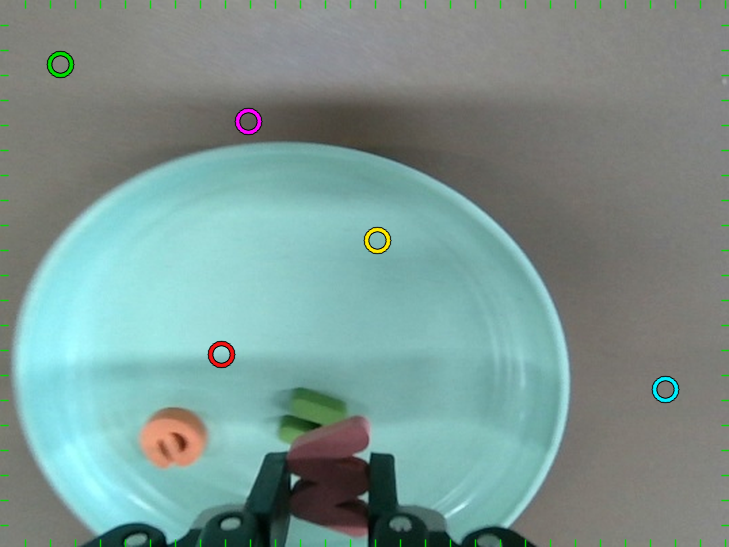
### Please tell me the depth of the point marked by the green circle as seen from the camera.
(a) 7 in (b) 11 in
a

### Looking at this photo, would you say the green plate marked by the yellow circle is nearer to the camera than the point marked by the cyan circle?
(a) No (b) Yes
b

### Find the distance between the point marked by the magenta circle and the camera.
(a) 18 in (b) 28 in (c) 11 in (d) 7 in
d

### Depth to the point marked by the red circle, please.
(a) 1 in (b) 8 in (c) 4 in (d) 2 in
b

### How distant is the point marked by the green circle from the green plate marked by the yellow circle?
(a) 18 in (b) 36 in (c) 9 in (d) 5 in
d

